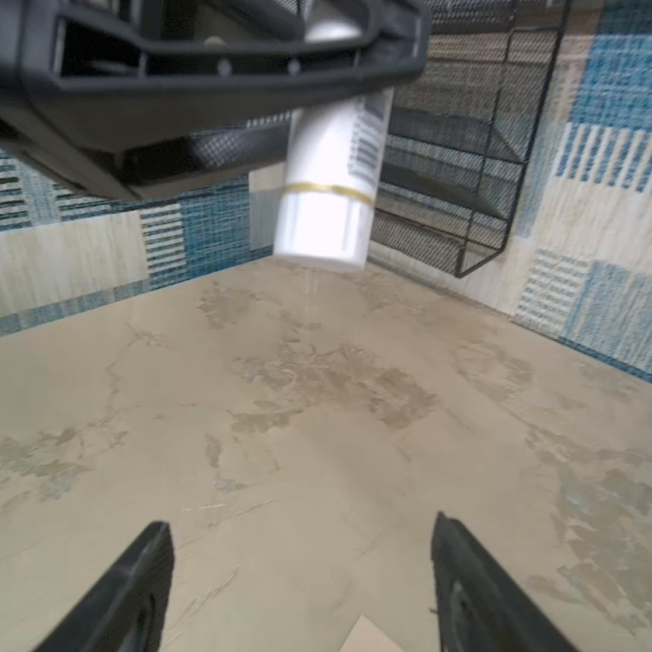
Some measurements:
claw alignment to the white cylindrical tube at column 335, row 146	right 0.3in; up 3.2in
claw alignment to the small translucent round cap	right 0.2in; up 2.5in
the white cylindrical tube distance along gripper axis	1.5in
